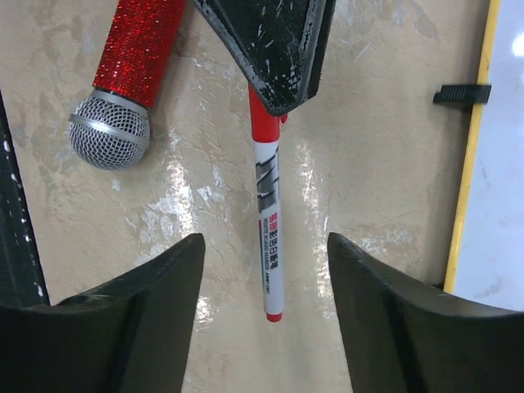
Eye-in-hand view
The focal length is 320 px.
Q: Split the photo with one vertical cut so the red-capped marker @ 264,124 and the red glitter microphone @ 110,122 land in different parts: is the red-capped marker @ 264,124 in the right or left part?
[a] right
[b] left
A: [a]
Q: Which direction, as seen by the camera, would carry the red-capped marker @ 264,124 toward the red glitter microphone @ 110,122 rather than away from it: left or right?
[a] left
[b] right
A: [a]
